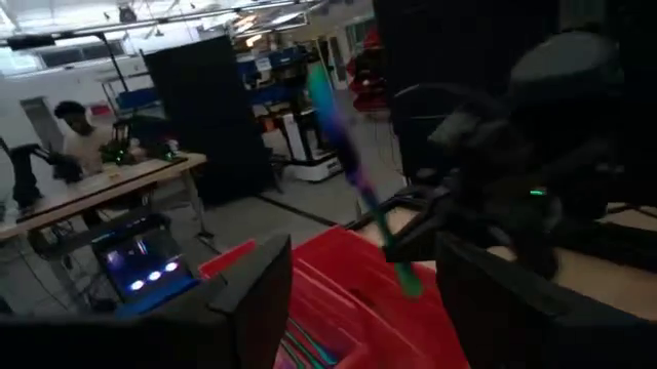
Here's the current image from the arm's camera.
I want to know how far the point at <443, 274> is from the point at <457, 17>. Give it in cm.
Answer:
138.6 cm.
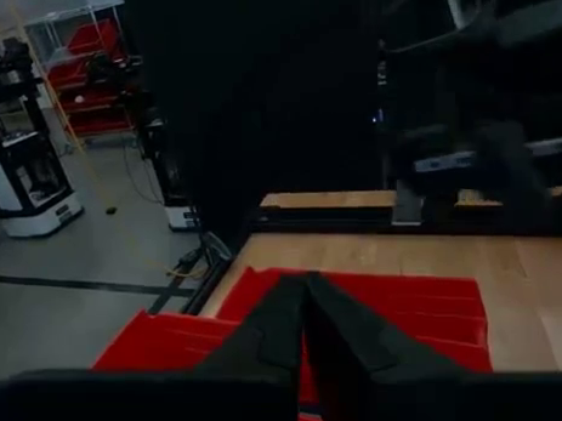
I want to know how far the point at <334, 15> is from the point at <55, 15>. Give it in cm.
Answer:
455.2 cm.
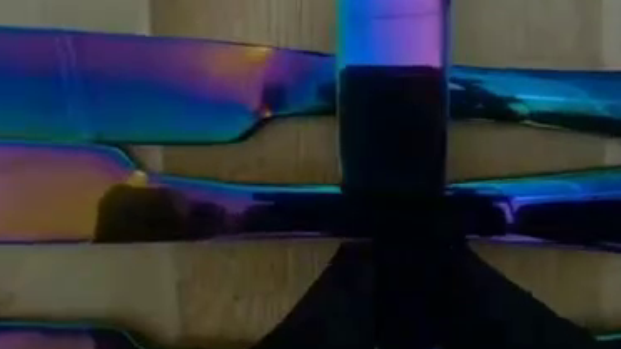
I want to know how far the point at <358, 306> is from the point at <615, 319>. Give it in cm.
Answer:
5.8 cm.
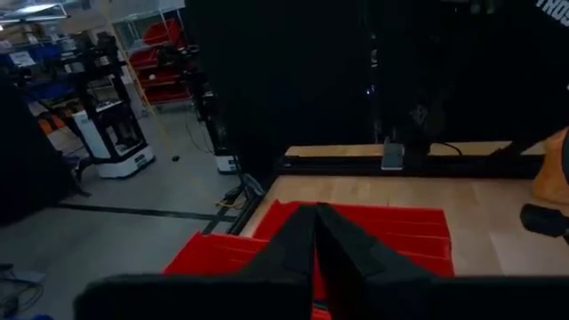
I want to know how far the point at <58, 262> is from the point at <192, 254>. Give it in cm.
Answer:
254.6 cm.
